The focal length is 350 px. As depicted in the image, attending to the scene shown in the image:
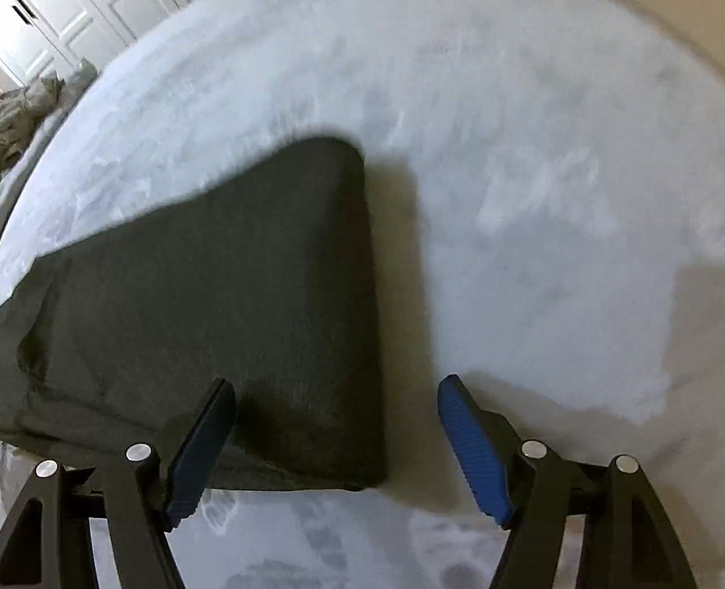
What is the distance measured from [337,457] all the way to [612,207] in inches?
6.49

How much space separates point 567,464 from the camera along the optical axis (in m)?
0.07

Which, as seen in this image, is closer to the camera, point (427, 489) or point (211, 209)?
point (427, 489)

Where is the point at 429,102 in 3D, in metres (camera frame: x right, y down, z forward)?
(0.045, -0.123, 0.199)

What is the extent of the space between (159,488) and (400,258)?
12.9 cm

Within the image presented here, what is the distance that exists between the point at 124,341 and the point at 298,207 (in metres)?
0.12

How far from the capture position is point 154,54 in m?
0.59

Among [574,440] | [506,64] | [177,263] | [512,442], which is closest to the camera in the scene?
[512,442]

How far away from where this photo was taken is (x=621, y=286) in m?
0.12

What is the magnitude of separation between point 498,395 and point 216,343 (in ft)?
0.39

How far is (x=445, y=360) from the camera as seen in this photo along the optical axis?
132mm

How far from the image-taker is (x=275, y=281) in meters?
0.15

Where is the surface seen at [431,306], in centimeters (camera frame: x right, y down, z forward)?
(2.9, 0.5, 14.3)

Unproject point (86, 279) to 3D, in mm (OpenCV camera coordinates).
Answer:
(-208, -11, 205)

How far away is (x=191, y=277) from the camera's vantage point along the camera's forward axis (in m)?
0.16

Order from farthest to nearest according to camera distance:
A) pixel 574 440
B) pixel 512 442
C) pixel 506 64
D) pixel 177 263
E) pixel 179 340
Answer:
1. pixel 506 64
2. pixel 177 263
3. pixel 179 340
4. pixel 574 440
5. pixel 512 442

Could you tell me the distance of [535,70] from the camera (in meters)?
0.19

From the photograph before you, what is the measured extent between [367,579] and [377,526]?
0.02 meters

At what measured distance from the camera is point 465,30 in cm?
23.3

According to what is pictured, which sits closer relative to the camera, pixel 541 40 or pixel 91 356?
pixel 91 356

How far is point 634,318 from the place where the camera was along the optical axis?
0.11 m

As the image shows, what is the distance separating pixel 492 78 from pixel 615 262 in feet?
0.50

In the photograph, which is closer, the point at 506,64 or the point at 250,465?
the point at 250,465
